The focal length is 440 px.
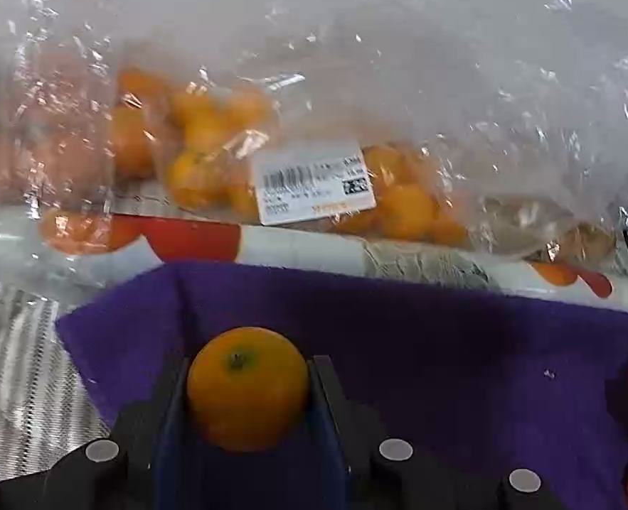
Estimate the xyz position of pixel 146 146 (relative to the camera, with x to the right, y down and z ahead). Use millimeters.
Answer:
(-80, -53, 195)

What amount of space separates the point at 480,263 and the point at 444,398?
7.0cm

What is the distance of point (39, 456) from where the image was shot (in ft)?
0.41

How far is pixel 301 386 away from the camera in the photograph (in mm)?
106

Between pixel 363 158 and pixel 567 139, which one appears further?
pixel 567 139

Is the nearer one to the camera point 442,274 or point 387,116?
point 442,274

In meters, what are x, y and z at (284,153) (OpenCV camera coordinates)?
(-0.014, -0.050, 0.211)

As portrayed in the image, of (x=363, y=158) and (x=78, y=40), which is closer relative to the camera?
(x=78, y=40)

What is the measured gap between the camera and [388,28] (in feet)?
0.70

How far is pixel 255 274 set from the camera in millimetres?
158

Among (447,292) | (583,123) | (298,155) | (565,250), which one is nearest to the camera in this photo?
(447,292)

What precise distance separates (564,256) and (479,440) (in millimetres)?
150

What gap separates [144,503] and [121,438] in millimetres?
17

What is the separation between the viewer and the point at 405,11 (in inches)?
8.26

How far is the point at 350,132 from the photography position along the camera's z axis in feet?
0.72

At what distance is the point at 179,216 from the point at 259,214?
0.125 ft

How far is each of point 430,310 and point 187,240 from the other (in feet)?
0.34

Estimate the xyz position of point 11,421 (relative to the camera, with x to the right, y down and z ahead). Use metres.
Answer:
(-0.112, 0.065, 0.128)

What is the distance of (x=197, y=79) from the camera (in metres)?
0.19

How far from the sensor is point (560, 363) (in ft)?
0.70

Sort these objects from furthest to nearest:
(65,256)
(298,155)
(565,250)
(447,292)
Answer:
(565,250) → (298,155) → (447,292) → (65,256)

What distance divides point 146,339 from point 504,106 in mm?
232

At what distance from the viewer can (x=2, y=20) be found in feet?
0.45
